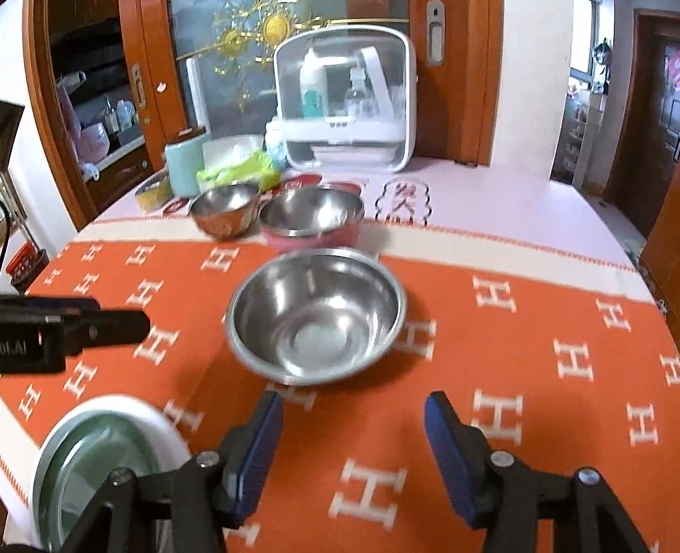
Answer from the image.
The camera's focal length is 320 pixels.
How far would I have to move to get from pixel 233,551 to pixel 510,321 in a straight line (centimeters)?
32.5 centimetres

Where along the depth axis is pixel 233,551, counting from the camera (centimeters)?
14.5 centimetres

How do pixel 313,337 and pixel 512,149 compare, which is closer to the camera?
pixel 313,337

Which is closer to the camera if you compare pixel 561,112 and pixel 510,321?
pixel 510,321

